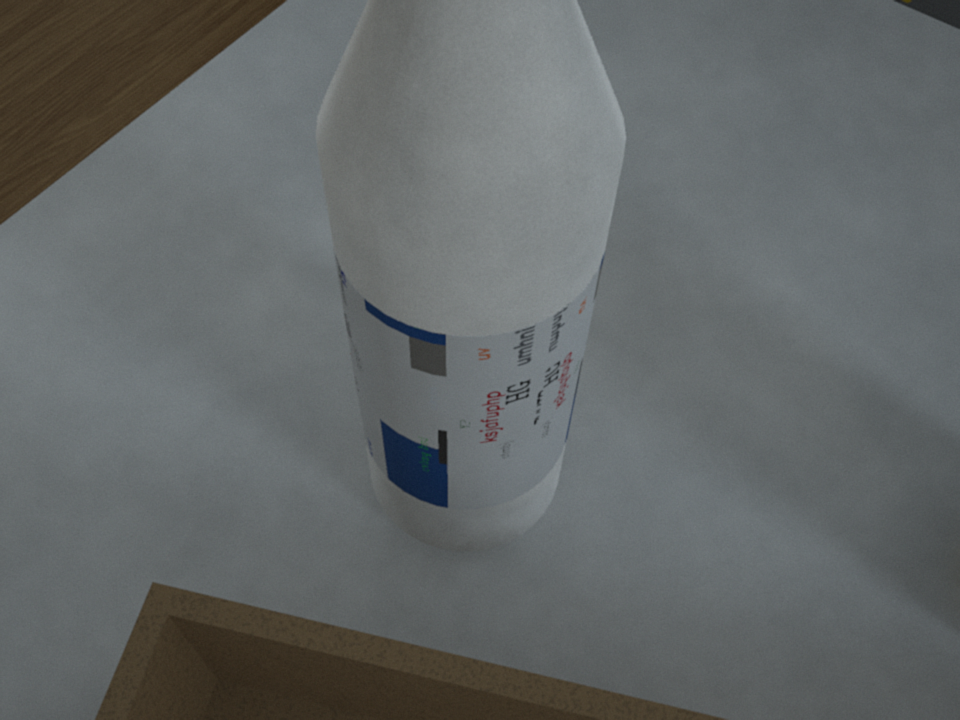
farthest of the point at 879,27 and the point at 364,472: The point at 879,27
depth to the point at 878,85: 0.53 m
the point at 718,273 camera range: 0.46 m
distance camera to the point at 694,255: 0.46 m
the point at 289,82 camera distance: 0.52 m
